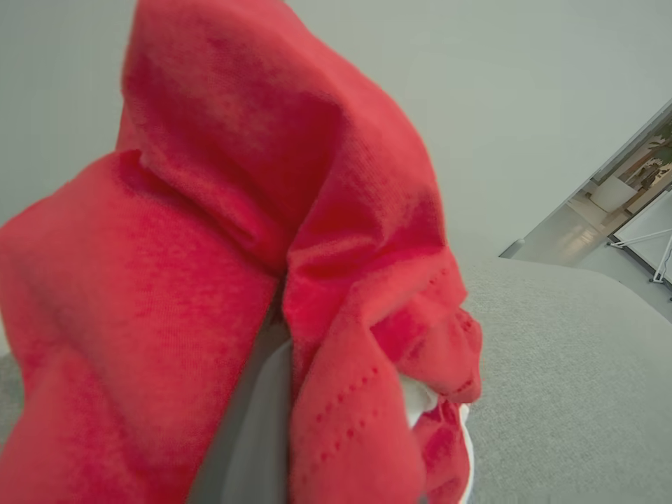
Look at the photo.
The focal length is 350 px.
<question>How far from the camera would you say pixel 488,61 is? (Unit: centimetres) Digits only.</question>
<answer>56.7</answer>
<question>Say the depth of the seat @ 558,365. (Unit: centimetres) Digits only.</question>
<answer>33.2</answer>
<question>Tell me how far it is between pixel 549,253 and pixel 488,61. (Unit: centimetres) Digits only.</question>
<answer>211.8</answer>
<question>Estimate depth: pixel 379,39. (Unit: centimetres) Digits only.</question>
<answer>46.6</answer>
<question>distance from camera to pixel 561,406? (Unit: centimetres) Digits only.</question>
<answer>28.4</answer>
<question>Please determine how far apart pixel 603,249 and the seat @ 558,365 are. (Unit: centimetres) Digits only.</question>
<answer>343.5</answer>
